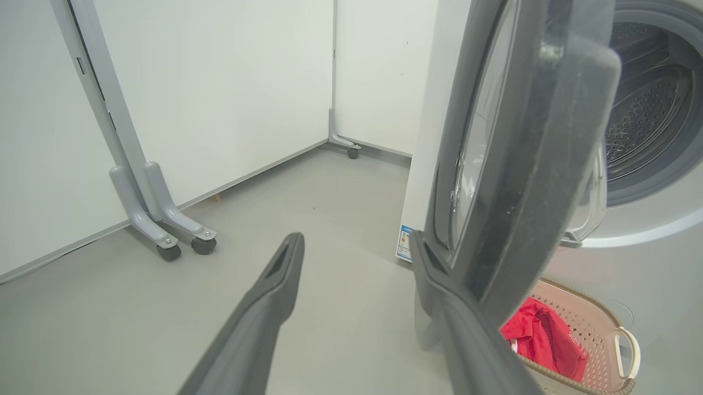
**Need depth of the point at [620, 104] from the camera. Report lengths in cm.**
Depth: 41.4 centimetres.

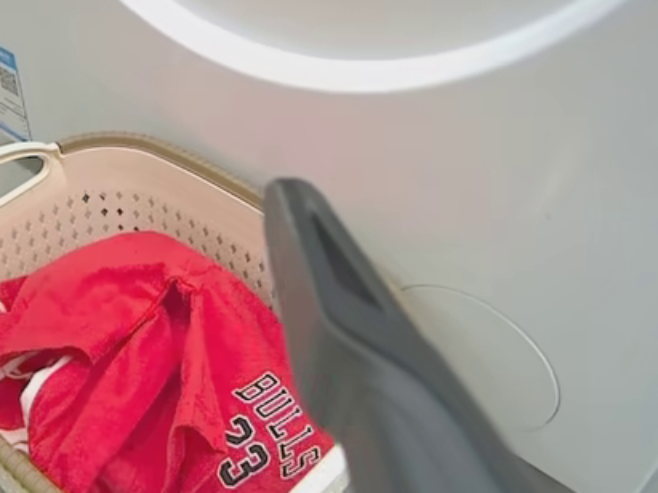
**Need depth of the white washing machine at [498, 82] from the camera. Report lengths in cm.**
Depth: 41.7 centimetres.

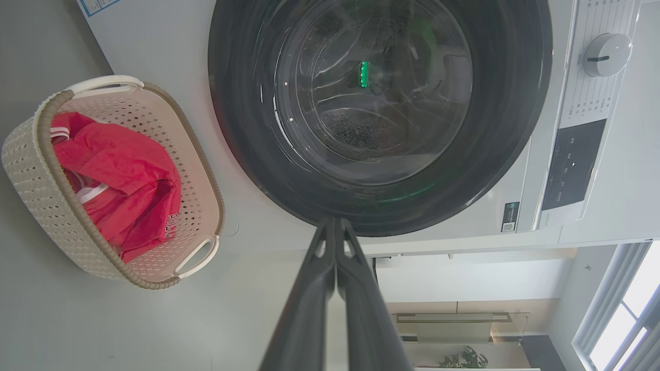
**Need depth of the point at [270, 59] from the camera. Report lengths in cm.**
Depth: 37.9 centimetres.

